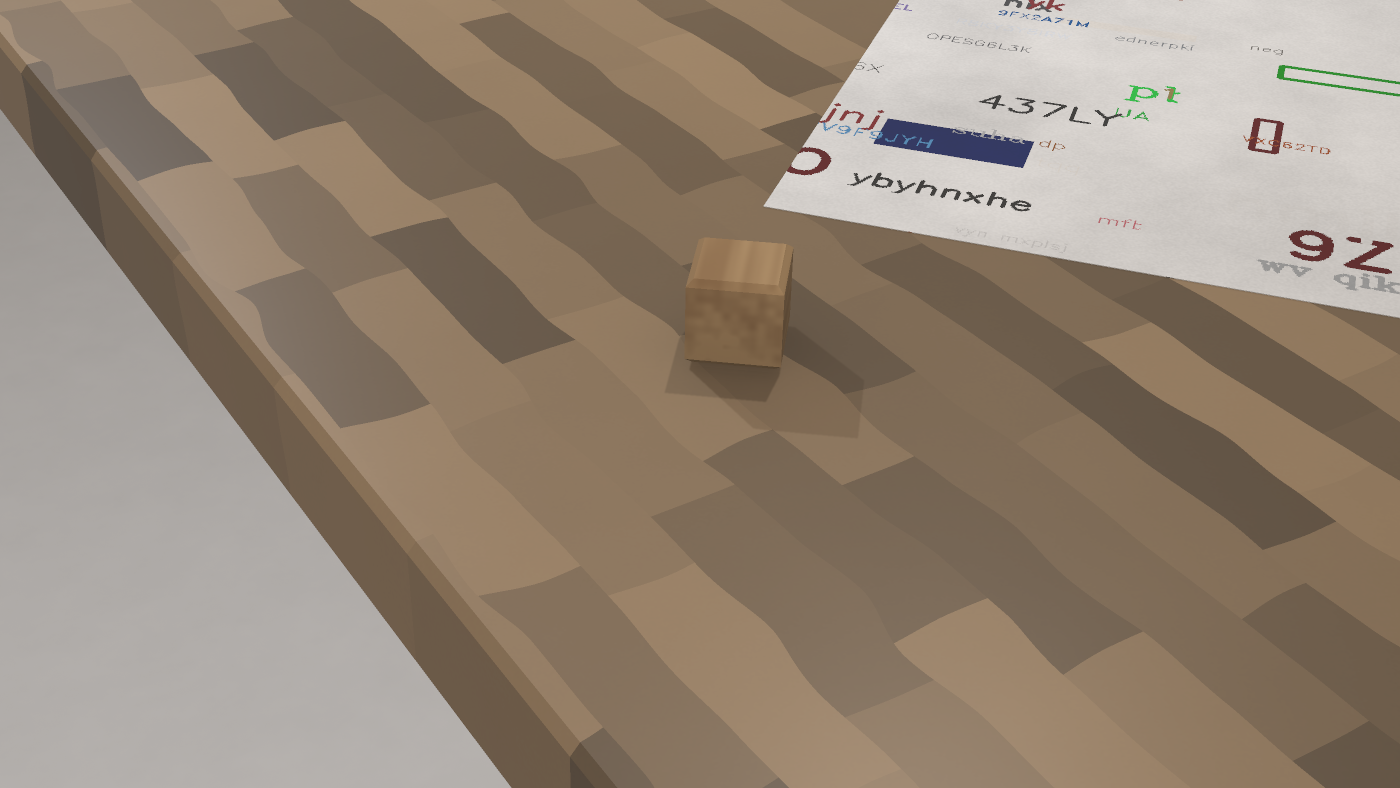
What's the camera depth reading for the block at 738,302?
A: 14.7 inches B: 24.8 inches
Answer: A: 14.7 inches
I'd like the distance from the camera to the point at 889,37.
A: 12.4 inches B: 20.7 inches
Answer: B: 20.7 inches
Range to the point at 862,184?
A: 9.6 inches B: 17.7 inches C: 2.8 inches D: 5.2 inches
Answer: B: 17.7 inches
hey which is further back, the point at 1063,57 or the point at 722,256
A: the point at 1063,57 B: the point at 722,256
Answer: A: the point at 1063,57
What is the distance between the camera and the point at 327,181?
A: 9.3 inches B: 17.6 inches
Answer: B: 17.6 inches
